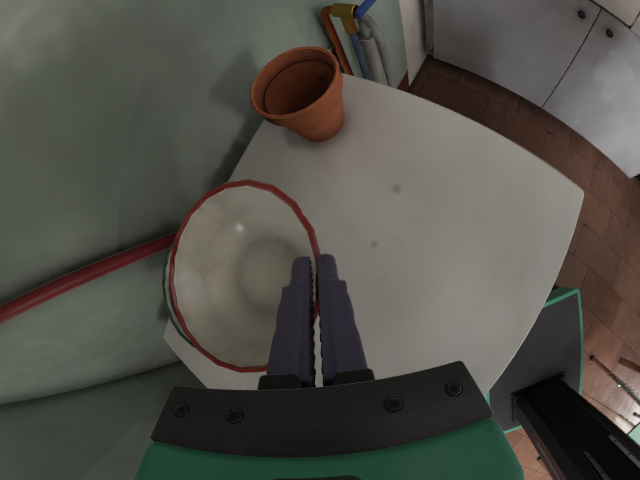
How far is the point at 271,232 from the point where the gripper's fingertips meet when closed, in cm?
8.1

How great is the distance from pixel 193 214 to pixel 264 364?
5.47 inches

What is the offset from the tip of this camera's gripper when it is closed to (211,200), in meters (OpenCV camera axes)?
(-0.090, -0.052, 0.038)

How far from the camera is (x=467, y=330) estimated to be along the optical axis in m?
0.25

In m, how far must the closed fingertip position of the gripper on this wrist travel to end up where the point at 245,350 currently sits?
0.10

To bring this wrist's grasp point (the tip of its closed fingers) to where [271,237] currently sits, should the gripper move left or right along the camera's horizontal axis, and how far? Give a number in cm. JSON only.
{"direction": "left", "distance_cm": 4.2}

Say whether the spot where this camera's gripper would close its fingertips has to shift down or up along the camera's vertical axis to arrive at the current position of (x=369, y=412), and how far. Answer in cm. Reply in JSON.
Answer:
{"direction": "down", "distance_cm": 2.0}

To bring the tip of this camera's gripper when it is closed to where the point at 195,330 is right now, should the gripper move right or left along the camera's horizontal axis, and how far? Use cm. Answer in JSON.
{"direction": "left", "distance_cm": 10.7}

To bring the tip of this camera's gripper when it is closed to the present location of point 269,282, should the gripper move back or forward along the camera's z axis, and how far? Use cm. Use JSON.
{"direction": "forward", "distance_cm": 6.7}

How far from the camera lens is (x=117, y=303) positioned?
0.34 metres

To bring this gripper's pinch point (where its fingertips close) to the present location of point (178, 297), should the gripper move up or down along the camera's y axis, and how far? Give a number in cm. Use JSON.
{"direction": "down", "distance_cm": 3.5}

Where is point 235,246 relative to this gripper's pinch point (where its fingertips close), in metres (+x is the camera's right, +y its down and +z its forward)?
(-0.079, -0.011, 0.075)

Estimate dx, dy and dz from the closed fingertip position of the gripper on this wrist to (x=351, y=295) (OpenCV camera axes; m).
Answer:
(0.041, 0.049, 0.136)

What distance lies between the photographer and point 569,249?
70.2 cm

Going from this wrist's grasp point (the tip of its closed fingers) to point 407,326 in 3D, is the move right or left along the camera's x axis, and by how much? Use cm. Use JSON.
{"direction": "right", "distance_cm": 10.6}

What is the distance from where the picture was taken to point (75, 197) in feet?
0.70

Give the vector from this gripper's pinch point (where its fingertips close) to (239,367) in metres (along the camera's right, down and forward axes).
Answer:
(-0.058, 0.079, 0.005)

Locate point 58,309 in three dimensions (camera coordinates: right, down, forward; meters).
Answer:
(-0.395, 0.105, 0.232)

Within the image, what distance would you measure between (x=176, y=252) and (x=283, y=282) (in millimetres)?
104

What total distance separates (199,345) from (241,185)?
0.452 ft
